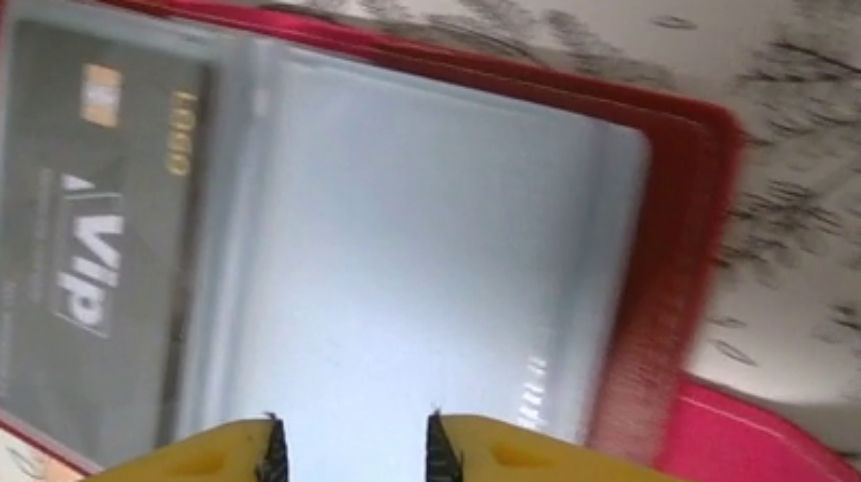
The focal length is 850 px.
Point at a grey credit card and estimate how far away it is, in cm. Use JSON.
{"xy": [85, 269], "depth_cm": 17.0}
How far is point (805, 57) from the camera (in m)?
0.116
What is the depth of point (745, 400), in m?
0.122
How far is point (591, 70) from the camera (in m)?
0.129
